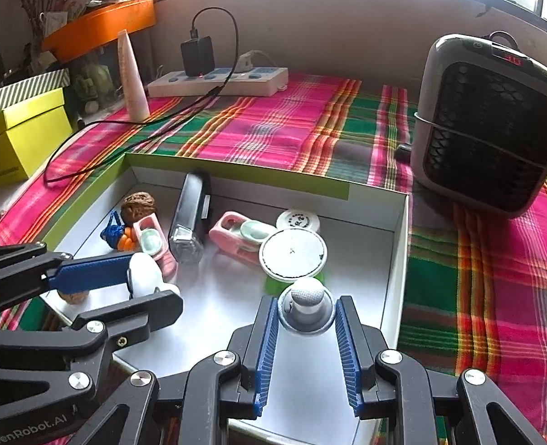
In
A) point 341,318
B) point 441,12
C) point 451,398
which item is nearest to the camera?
point 451,398

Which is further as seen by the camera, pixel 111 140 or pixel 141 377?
pixel 111 140

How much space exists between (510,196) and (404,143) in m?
0.14

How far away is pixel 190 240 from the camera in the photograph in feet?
0.53

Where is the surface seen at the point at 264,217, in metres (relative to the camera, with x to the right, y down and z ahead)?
(-0.006, -0.003, 0.200)

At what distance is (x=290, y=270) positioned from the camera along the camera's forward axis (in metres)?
0.13

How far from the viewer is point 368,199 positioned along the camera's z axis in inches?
6.64

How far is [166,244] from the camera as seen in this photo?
0.17m

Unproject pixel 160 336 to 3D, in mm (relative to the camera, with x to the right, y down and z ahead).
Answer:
(-67, 65, 144)

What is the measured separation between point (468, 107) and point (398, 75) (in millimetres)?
347

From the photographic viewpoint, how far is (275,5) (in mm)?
410

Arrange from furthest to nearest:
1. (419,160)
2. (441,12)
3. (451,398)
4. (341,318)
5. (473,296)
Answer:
(441,12)
(419,160)
(473,296)
(341,318)
(451,398)

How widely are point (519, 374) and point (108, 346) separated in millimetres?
211

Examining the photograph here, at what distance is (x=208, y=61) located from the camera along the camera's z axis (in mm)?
417

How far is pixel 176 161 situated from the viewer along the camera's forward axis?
214 millimetres

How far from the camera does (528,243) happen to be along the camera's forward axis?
15.9cm

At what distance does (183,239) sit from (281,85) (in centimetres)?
32.7

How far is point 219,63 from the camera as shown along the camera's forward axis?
1.712ft

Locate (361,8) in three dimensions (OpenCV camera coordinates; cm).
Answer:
(14.0, -37.6, 36.3)

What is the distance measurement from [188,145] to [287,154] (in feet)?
0.38

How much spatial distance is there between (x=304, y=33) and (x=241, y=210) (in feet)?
1.36

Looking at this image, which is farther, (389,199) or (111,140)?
(111,140)

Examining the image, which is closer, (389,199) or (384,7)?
(389,199)
